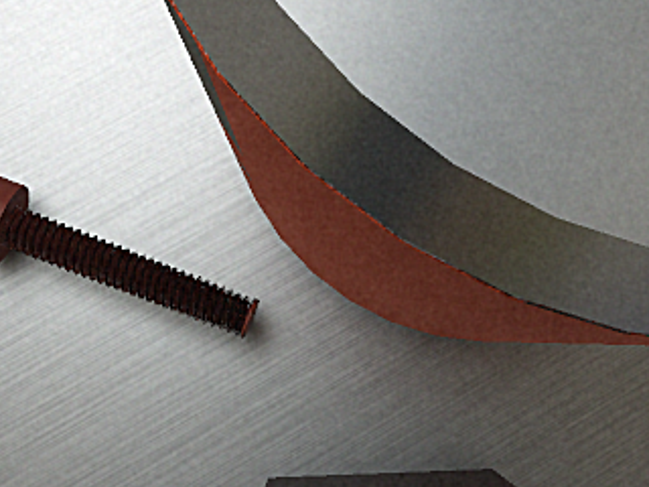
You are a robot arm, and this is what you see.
Of the can at pixel [641, 53] and point [29, 459], nearest the camera position is the can at pixel [641, 53].
The range from the camera to the bolt at pixel [92, 258] is 159 millimeters.
In camera coordinates, point [205, 145] has a depth of 168 millimeters.
